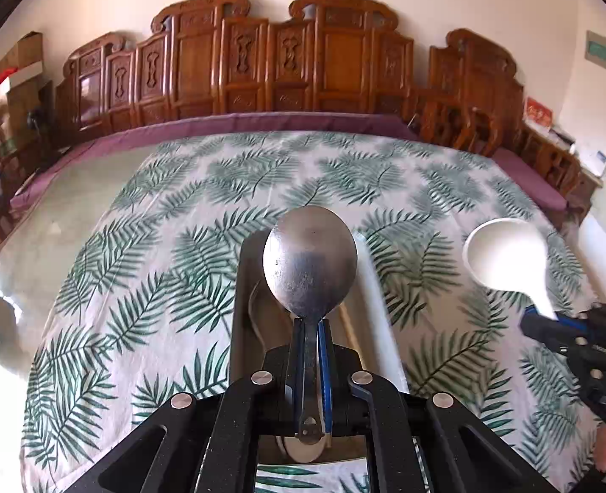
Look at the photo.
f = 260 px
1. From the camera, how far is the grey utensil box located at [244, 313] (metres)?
0.220
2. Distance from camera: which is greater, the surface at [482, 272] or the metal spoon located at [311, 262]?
surface at [482, 272]
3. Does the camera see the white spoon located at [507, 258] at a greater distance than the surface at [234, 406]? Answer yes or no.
yes
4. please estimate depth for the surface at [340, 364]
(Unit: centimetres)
8.8
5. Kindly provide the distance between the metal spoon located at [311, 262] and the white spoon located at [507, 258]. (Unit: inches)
4.9
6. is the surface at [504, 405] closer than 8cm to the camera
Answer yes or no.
no
